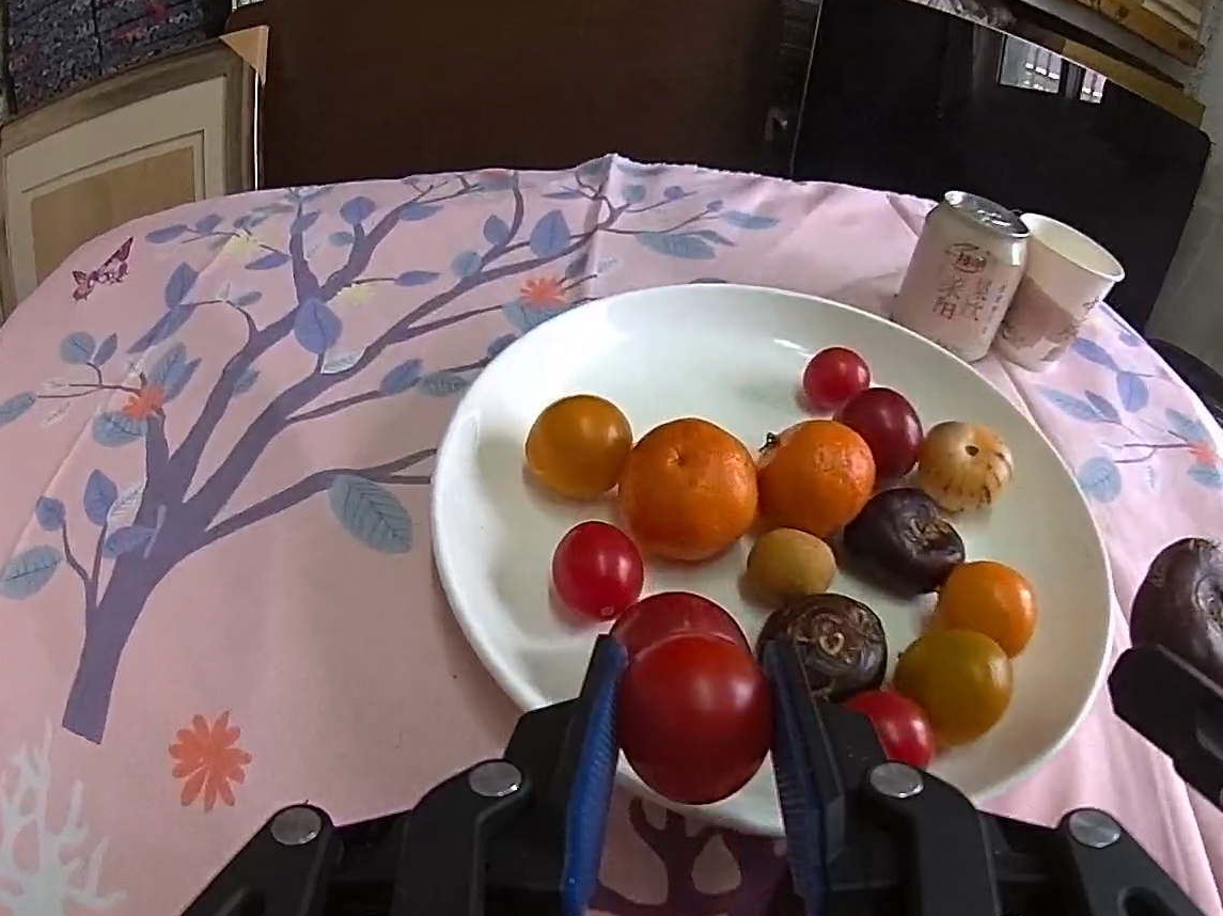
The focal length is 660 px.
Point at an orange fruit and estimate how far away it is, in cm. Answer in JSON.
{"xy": [687, 483], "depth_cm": 20.5}
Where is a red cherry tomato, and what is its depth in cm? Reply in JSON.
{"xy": [597, 565], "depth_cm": 19.5}
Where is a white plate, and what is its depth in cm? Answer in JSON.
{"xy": [722, 352], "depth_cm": 30.7}
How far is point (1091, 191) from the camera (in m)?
1.020
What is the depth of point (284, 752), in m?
0.161
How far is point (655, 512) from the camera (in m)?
0.207
